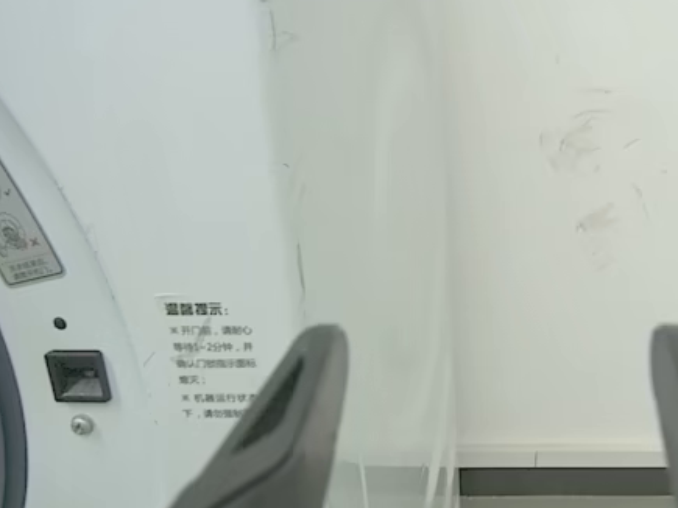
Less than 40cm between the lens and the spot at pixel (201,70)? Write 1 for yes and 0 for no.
1
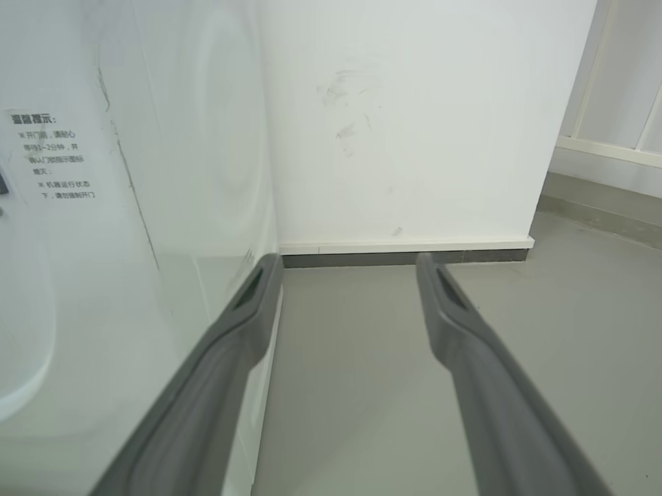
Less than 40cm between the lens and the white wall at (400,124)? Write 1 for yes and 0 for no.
0
